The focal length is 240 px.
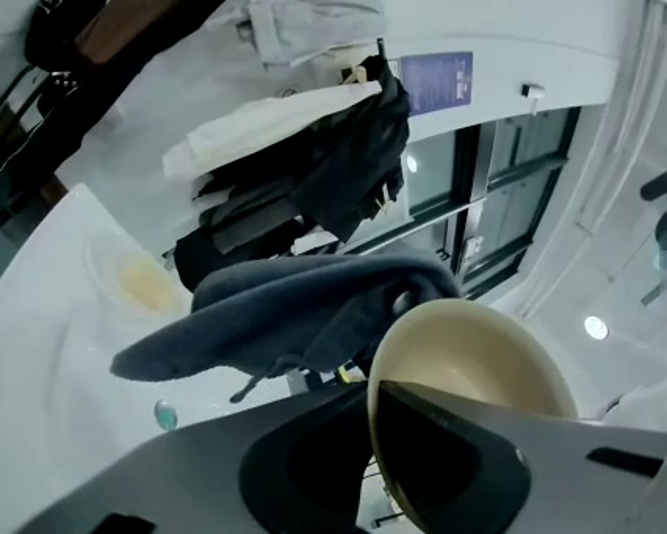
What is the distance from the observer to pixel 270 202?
79.8 centimetres

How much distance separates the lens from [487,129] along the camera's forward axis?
57.29 inches

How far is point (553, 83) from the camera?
1023 mm

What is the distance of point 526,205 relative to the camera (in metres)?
2.721

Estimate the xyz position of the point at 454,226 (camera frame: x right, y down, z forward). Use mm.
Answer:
(1280, -443, 2285)

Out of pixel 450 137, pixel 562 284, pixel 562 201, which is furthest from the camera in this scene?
pixel 562 284

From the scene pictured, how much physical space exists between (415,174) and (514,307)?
421.3cm

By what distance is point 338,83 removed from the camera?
0.842 m

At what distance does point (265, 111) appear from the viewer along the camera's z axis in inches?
21.66

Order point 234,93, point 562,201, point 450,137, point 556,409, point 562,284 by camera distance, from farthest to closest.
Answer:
point 562,284 > point 562,201 > point 450,137 > point 234,93 > point 556,409

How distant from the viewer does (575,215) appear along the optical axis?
2481 mm

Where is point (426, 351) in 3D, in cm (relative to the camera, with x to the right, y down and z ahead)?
(5.2, 4.8, 12.2)

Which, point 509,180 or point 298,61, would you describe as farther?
point 509,180

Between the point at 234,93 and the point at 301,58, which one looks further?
the point at 234,93

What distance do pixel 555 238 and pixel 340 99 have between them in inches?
167.04

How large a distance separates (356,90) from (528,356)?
2.506ft

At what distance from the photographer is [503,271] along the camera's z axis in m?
3.808

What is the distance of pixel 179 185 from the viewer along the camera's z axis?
95.1 cm

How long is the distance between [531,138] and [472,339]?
3.141 m

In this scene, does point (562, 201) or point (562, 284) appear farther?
point (562, 284)

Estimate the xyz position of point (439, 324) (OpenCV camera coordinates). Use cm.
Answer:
(5.7, 3.2, 11.8)

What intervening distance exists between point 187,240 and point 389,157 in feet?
2.702

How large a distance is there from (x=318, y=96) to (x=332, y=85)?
0.389m
